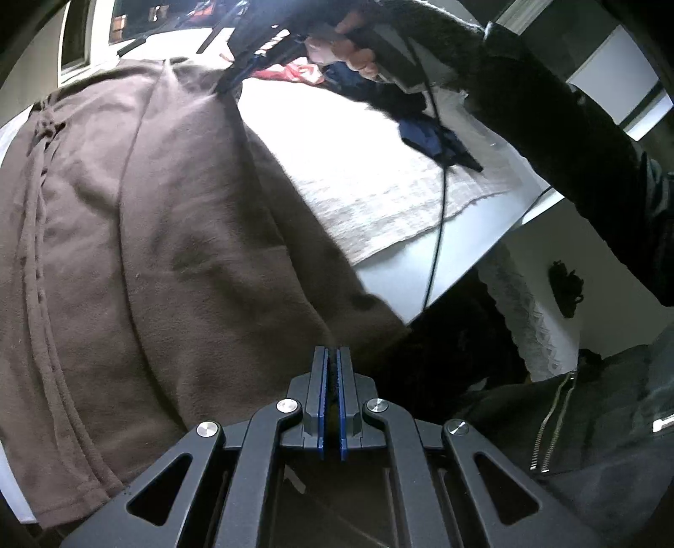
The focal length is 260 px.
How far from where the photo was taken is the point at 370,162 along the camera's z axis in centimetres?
30.2

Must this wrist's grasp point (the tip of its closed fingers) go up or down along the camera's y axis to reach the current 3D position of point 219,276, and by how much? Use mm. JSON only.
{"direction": "up", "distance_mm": 39}

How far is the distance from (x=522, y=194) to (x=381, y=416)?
86.6 centimetres

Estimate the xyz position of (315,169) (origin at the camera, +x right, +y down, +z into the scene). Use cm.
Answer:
(-2.0, -12.0, 25.6)

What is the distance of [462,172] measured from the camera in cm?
44.0

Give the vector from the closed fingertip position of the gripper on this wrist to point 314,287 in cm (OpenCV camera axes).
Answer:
(-1.4, -3.2, 4.9)

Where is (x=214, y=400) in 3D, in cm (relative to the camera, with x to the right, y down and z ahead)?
(-6.2, 6.1, 11.5)

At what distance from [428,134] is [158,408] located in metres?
0.548

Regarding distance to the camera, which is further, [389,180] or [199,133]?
[389,180]

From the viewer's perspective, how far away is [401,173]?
32.4 centimetres

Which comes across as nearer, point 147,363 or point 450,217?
point 147,363

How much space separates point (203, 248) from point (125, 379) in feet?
0.318

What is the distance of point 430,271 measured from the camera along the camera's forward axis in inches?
10.66

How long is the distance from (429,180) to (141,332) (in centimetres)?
39.6

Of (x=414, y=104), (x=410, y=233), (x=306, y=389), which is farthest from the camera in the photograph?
(x=414, y=104)

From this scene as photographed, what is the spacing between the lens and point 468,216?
368 mm

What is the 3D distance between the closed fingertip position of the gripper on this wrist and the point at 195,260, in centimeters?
10.1

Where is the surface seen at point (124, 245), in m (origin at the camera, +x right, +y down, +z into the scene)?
(-0.146, -0.026, 0.135)

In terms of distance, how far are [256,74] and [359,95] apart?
18.8cm

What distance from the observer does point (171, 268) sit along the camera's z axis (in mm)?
139

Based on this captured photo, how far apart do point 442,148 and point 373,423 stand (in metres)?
0.505

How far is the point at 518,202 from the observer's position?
1.838 ft

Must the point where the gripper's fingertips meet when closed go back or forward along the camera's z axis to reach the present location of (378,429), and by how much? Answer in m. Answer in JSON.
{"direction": "back", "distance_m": 0.057}

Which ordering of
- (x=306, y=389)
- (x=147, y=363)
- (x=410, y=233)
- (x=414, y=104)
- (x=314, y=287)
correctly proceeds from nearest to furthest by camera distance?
(x=306, y=389), (x=147, y=363), (x=314, y=287), (x=410, y=233), (x=414, y=104)

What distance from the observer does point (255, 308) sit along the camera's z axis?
147mm

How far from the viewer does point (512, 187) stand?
23.45 inches

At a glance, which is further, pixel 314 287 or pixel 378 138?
pixel 378 138
